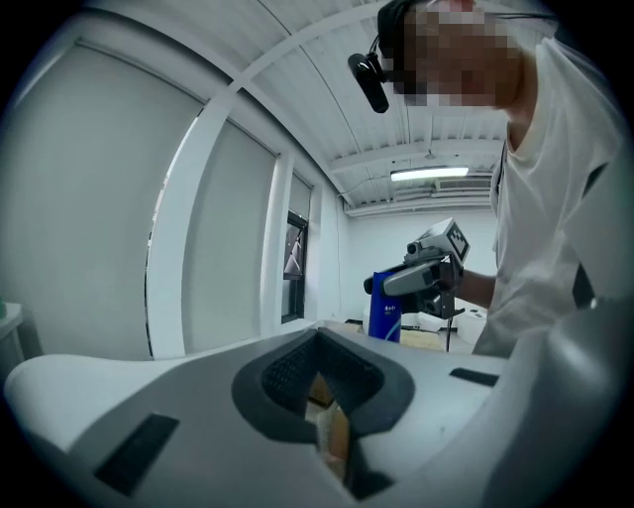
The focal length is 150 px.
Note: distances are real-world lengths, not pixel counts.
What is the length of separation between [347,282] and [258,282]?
223.5 centimetres

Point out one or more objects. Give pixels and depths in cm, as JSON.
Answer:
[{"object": "bottle", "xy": [385, 316], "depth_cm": 17.6}]

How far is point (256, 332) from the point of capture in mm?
1381

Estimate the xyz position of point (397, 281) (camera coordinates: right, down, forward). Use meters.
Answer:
(0.103, 0.034, 0.175)

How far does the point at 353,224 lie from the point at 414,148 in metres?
2.167

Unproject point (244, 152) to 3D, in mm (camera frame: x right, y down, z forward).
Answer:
(-744, -1052, 1269)

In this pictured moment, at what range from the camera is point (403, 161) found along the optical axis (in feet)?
6.443

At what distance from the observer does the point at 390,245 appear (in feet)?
10.175

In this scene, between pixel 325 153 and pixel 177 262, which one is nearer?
pixel 177 262

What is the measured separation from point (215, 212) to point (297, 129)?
129.6 centimetres

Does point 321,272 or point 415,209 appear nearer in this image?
point 321,272

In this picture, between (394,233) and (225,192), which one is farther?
(394,233)

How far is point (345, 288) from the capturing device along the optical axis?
314.2 centimetres

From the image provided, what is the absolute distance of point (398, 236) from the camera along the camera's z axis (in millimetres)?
3045

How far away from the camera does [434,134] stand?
1.356 meters

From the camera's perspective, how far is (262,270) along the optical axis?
1.492 m

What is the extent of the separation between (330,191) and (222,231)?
6.834ft

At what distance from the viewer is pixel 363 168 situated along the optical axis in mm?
2302
